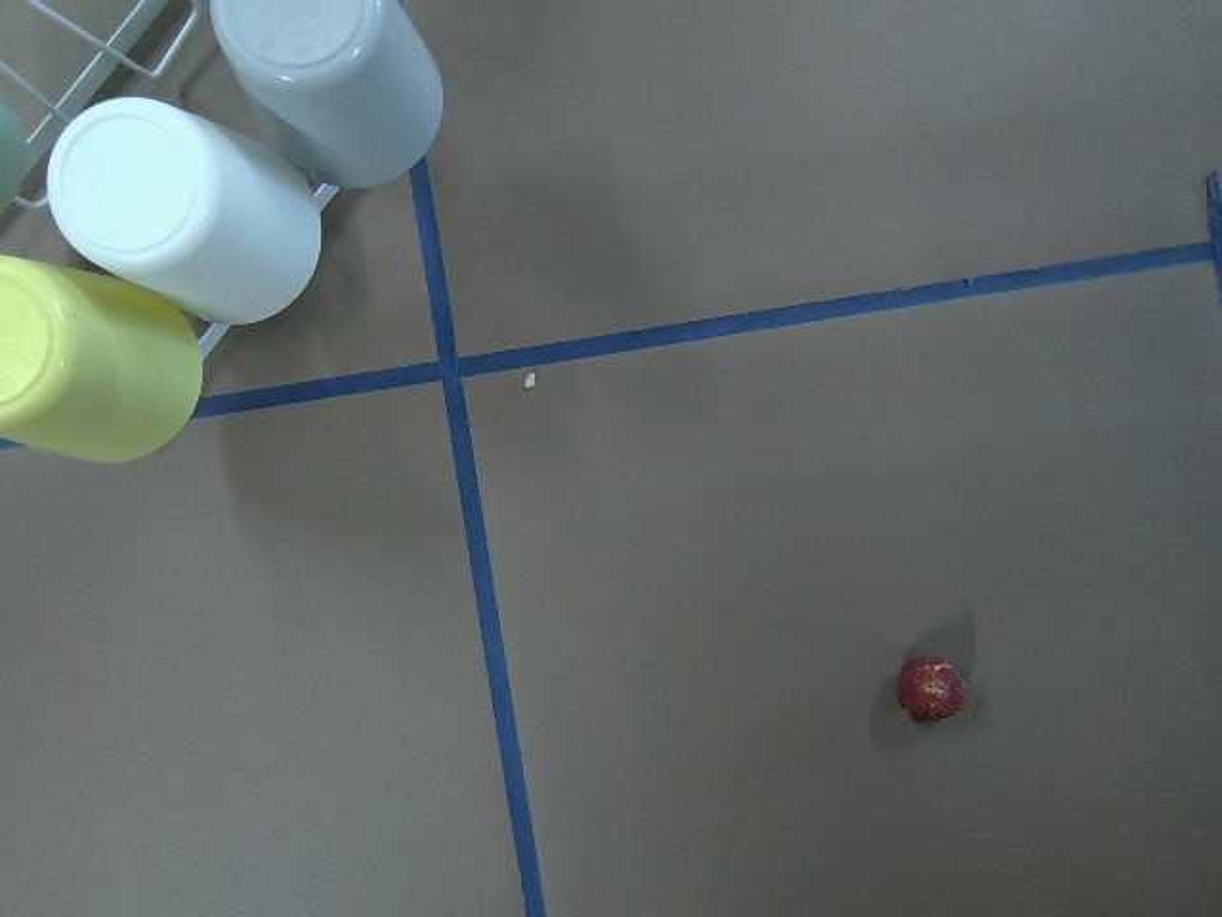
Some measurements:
Prompt: How wide does the red strawberry measure?
Response: I'd put it at 3.0 cm.

Prompt: please estimate depth for the red strawberry
Response: It's 41.2 cm away.

